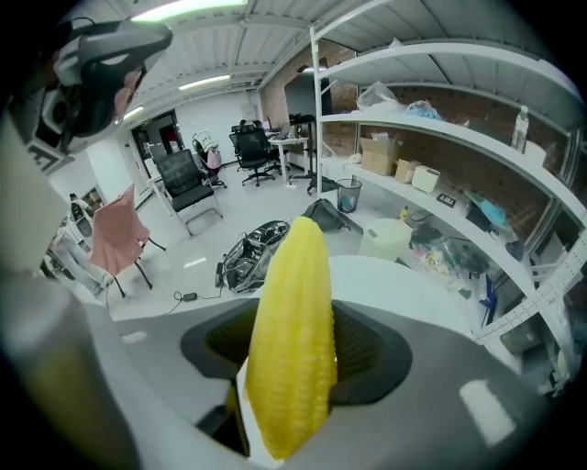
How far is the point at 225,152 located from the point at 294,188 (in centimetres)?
369.8

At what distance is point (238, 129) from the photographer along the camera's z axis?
3.043 metres

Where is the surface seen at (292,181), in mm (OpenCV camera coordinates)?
(-61, -913, 2413)

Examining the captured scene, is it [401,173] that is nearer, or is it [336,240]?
[401,173]

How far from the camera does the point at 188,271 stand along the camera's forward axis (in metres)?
1.067

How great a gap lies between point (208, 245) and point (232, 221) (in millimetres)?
427

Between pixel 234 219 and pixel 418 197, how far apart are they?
1.802 meters

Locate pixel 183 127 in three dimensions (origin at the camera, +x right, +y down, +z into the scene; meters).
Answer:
(-3.566, -3.341, 3.029)

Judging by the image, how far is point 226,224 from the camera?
159.0cm

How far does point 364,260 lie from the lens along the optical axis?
288 mm

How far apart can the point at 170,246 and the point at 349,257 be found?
6.371ft

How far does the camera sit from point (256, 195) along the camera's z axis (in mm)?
2108

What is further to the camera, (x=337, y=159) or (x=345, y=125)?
(x=345, y=125)

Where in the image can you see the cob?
(292, 341)

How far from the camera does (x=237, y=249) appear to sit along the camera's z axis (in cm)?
112.2

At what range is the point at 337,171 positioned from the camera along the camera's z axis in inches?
78.04

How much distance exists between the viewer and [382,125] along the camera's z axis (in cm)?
107.8

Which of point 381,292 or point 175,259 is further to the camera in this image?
point 175,259
